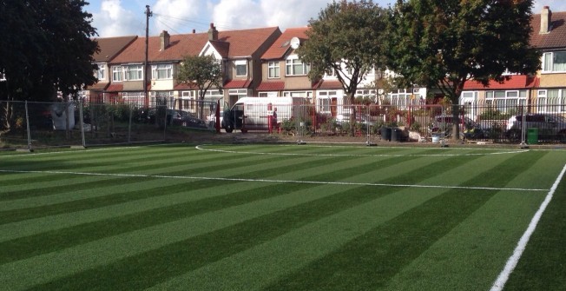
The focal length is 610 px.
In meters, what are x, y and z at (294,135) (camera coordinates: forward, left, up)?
(36.03, -0.69, 0.56)

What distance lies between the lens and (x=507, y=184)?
14469mm

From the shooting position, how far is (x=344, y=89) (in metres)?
53.4

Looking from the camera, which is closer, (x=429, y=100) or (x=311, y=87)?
(x=429, y=100)

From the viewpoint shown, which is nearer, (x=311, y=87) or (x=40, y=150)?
(x=40, y=150)

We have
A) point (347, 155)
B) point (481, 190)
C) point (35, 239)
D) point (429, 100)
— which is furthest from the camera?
point (429, 100)

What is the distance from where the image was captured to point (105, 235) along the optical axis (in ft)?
29.4

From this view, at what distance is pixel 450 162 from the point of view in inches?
789

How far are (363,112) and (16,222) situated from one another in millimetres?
27281

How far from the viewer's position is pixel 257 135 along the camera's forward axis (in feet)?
122

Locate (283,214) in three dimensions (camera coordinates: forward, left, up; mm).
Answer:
(10633, -8, -1195)

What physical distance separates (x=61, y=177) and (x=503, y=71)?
22.9 m

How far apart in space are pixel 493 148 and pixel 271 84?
3733 centimetres

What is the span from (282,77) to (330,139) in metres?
29.3

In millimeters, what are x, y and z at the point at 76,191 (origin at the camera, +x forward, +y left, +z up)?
(13617, 4599, -1026)

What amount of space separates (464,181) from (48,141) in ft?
64.7

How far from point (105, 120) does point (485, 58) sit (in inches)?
765

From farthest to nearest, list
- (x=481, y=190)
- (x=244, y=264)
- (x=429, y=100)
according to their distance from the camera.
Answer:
(x=429, y=100) > (x=481, y=190) > (x=244, y=264)

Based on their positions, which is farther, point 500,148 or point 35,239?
point 500,148

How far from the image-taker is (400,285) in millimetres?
6484

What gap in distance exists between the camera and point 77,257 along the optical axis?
25.3ft

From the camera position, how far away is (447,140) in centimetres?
3166

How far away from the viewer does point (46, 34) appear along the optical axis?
102 feet
